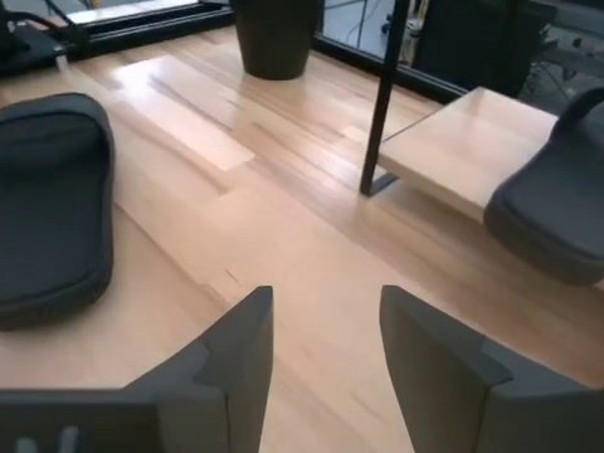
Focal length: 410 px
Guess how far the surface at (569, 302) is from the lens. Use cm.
28.7

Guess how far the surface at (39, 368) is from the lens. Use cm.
22.0

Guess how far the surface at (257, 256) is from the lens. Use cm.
29.6

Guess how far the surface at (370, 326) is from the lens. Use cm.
25.9

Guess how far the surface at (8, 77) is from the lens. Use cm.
46.3

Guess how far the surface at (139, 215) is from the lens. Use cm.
31.6

